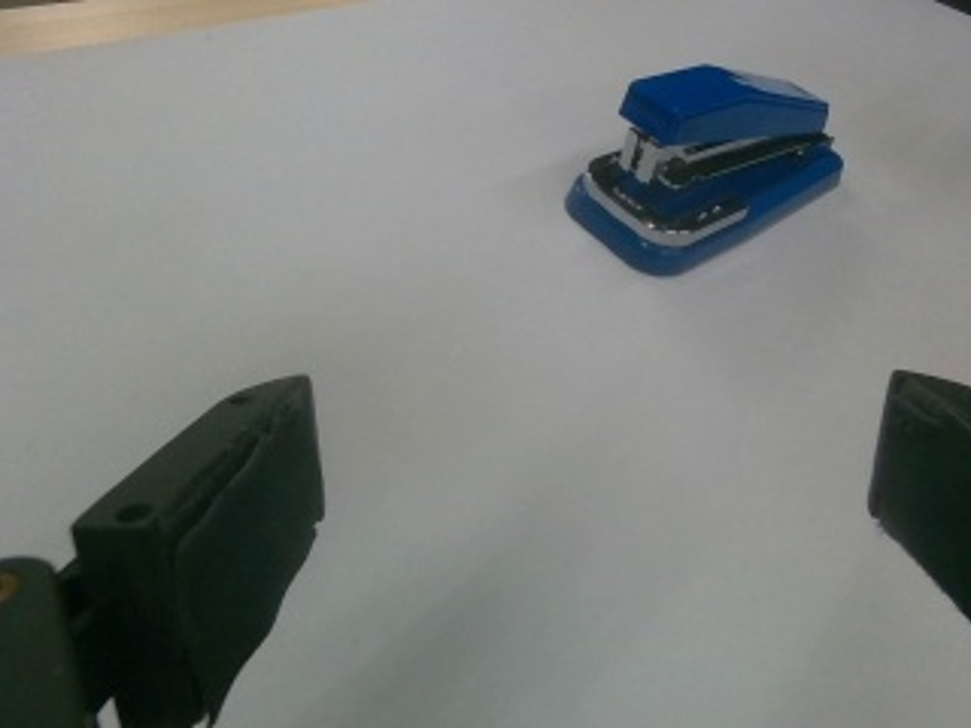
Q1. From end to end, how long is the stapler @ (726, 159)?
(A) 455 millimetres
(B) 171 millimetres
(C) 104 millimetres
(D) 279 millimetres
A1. C

